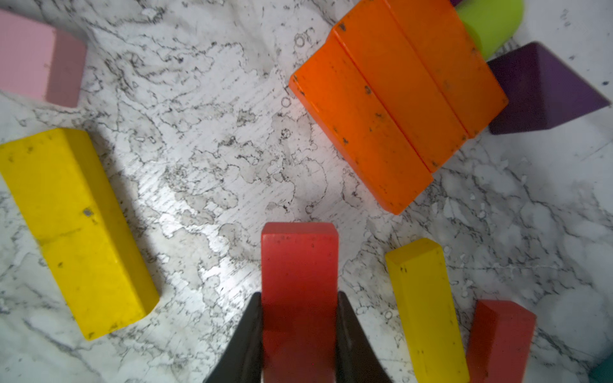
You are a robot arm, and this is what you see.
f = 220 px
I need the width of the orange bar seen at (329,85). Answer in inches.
Approximately 1.2in.

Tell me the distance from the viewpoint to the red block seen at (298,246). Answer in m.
Close to 0.079m.

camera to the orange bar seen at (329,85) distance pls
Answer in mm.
Looks like 106mm.

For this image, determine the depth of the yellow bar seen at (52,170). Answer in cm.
The camera is 9.3cm from the yellow bar seen at (52,170).

